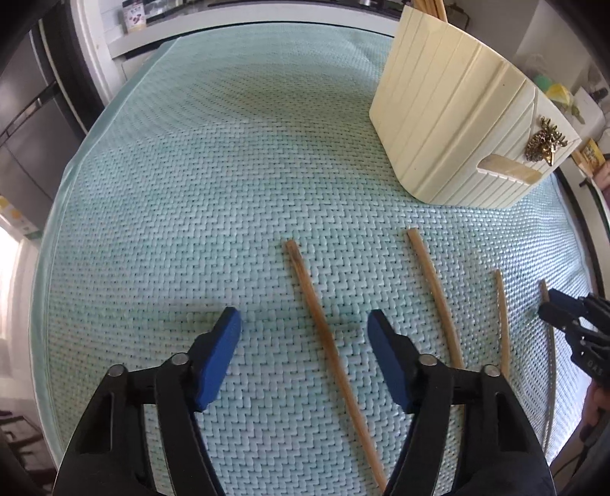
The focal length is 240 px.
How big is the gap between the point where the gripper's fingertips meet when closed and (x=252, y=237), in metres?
0.055

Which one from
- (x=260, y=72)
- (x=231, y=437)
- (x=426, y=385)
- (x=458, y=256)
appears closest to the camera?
(x=426, y=385)

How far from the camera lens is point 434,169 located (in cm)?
13.4

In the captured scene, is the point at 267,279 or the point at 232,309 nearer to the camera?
the point at 232,309

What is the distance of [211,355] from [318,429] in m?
0.076

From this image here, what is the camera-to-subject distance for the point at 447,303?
134 mm

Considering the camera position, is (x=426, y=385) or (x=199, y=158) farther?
(x=199, y=158)

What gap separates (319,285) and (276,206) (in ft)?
0.190

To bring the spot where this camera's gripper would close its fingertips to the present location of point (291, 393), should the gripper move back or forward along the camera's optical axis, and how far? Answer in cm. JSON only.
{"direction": "back", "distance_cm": 2.2}

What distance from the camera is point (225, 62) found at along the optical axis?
0.778 ft

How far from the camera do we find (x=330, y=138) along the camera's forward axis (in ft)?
0.592

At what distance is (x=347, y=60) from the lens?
26.4cm

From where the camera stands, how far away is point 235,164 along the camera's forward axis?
0.527ft

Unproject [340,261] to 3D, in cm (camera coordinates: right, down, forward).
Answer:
(2.2, 0.5, 13.9)

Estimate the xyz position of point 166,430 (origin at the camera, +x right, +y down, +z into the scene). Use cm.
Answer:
(-3.5, 4.6, 4.0)

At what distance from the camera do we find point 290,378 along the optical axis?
0.112 metres

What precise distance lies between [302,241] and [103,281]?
0.465 feet

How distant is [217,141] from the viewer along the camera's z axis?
16.9cm

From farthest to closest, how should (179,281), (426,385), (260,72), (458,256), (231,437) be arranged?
(260,72)
(458,256)
(179,281)
(231,437)
(426,385)

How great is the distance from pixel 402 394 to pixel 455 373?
2.4cm

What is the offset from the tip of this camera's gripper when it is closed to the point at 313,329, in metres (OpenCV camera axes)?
(0.006, 0.007, -0.007)

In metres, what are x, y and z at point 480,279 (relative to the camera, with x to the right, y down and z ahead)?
(0.137, 0.021, 0.144)

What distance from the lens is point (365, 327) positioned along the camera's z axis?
126 millimetres

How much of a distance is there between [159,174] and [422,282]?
0.678ft

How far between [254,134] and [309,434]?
0.703 feet

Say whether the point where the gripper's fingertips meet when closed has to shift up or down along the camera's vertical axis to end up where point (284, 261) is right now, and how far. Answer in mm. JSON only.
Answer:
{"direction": "up", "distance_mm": 29}

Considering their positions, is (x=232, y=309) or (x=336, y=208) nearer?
(x=232, y=309)
